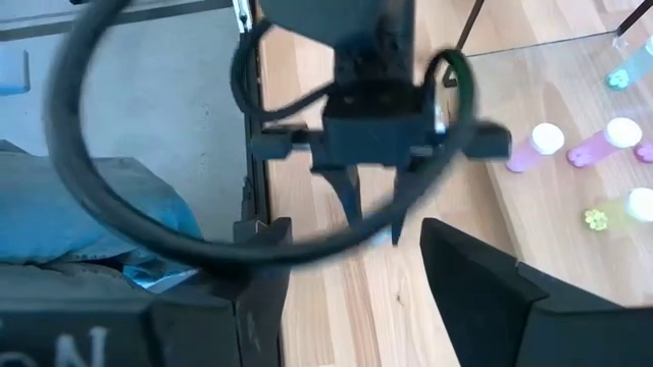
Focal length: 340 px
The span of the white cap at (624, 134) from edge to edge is 2.6 centimetres.
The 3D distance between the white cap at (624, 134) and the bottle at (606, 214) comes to 8.5 centimetres.
